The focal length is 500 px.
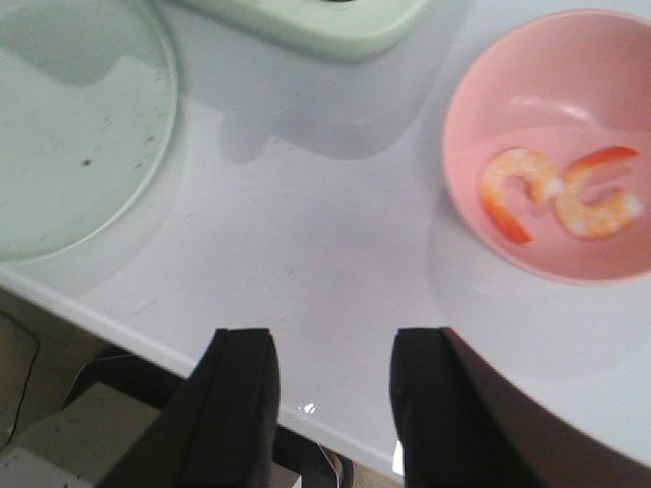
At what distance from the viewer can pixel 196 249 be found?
0.299 m

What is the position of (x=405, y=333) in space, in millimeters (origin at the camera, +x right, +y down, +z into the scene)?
(18, 22, 110)

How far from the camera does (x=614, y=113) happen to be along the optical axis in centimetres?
27.9

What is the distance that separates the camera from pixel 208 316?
0.959ft

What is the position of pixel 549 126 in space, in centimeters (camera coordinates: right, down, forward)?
(13.1, -6.1, 29.0)

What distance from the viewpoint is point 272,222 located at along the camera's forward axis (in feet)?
0.985

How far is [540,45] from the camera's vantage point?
258 mm

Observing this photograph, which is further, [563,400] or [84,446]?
[84,446]

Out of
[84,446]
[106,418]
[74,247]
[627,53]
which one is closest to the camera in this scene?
[627,53]

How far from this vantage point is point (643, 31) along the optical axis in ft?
0.807

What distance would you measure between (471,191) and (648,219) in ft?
0.291

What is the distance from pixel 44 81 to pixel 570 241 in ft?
1.086

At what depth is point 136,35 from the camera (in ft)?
1.052

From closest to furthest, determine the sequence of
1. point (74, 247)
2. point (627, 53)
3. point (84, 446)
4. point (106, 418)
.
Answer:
point (627, 53), point (74, 247), point (84, 446), point (106, 418)

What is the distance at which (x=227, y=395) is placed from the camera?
0.286ft

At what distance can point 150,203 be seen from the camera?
306mm

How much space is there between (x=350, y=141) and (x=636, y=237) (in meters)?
0.162

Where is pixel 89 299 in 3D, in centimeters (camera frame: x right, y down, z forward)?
(-13.8, 4.0, 29.9)

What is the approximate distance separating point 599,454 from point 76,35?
0.358 meters

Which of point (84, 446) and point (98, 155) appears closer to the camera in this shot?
point (98, 155)

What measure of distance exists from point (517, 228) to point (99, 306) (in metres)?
0.243

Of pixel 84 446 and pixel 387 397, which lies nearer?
pixel 387 397

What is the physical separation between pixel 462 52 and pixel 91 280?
0.870 feet
